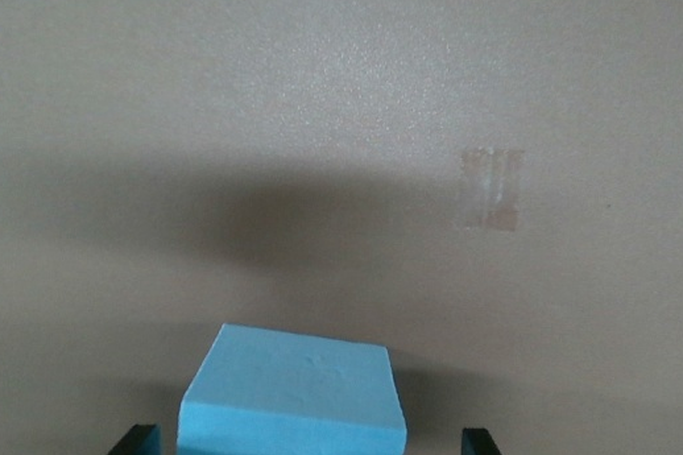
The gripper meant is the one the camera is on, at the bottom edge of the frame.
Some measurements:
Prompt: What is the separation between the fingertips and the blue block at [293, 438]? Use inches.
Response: 1.2

